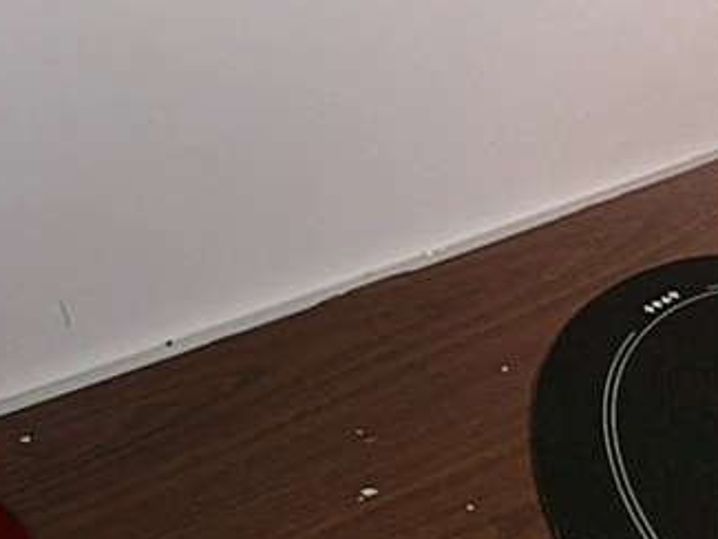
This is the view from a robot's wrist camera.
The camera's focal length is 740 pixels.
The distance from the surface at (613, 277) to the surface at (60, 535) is 44.5 centimeters.
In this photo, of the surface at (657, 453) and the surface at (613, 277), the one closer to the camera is the surface at (657, 453).
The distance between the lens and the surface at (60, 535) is 35.7 centimeters.
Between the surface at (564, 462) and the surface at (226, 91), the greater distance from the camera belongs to the surface at (226, 91).
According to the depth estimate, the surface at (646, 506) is 37.0 centimeters from the camera.
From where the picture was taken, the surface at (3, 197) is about 41.9 centimeters away.
